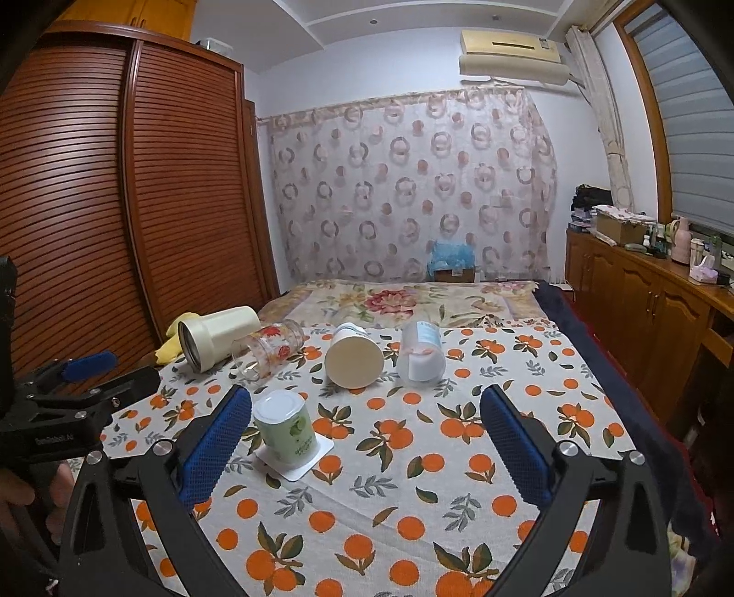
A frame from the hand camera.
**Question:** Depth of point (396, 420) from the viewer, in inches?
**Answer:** I'd estimate 11.1 in.

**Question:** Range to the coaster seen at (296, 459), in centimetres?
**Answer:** 23.0 cm or so.

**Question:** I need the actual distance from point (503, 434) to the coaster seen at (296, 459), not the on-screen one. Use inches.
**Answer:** 8.1 in

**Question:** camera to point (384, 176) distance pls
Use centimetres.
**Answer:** 202.2 cm from the camera.

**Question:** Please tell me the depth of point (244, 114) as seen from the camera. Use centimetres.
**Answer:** Close to 116.0 cm.

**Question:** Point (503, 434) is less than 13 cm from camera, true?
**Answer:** yes

